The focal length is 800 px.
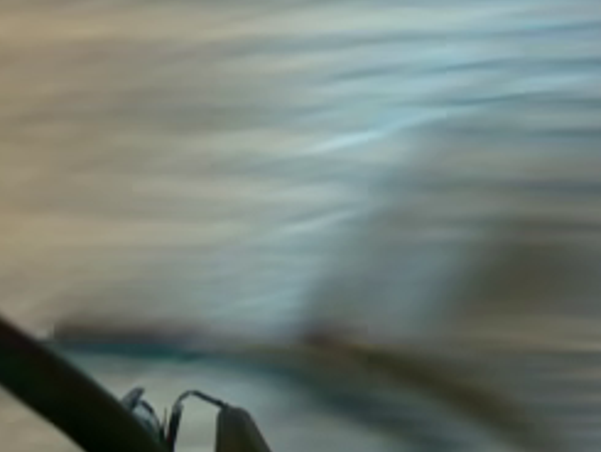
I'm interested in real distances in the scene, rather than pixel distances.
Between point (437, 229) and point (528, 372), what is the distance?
0.098 ft

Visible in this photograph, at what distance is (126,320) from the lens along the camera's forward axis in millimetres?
166

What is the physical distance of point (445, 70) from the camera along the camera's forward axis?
0.152 meters

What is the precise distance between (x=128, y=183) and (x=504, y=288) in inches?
3.02

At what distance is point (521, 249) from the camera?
0.151 m

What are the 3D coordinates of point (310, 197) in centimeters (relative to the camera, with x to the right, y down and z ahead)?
(0.2, -0.6, 15.8)

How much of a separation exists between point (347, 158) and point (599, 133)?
1.77 inches

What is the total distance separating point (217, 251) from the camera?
162 mm

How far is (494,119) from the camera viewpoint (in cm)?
15.1

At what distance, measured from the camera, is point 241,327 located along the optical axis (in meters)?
0.162

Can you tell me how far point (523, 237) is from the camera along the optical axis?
151mm

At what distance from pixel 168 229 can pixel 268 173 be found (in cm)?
2.4

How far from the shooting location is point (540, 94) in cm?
14.9

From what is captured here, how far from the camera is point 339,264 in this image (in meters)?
0.158

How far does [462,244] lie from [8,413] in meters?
0.103

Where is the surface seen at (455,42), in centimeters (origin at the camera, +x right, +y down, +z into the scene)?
(2.9, -3.5, 15.1)

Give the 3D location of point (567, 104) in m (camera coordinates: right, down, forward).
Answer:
(0.048, -0.022, 0.149)

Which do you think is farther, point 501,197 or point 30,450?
point 30,450

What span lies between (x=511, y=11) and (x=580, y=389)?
0.069 meters
